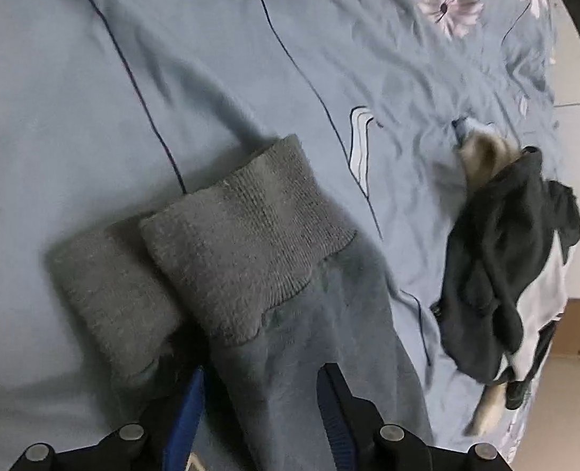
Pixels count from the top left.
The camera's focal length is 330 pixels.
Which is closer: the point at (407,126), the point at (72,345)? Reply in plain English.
Looks like the point at (72,345).
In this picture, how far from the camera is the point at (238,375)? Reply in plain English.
Maybe 0.12 m.
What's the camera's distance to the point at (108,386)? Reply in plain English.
0.11 m.
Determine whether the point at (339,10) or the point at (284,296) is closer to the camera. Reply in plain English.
That would be the point at (284,296).
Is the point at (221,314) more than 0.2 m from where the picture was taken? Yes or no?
No.
